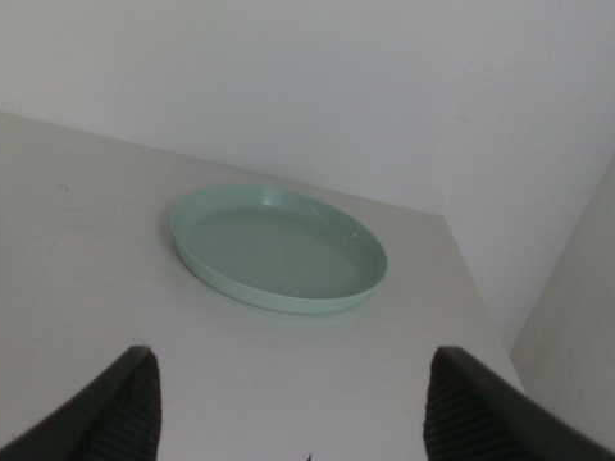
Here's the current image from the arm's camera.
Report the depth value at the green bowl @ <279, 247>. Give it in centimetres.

The camera is 51.2 cm from the green bowl @ <279, 247>.

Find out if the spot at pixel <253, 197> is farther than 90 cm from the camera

Nope.

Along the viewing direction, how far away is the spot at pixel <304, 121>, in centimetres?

I'd say 62.9 cm.

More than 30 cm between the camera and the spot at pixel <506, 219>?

Yep.

